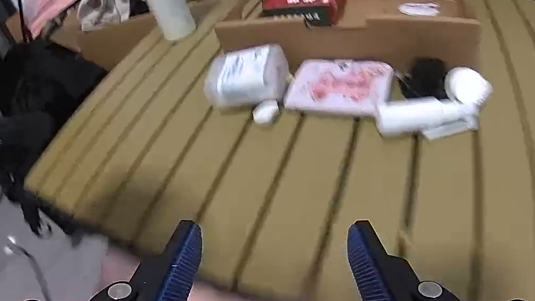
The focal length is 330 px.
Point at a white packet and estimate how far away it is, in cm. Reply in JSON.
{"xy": [246, 76], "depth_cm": 33.0}
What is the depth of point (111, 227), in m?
0.299
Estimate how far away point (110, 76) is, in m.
0.534
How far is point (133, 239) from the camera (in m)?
0.283
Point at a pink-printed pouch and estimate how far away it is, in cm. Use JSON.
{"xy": [339, 87], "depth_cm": 32.6}
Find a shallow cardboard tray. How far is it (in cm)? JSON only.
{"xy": [387, 33], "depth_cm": 31.0}
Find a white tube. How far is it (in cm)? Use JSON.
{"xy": [414, 116], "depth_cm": 26.5}
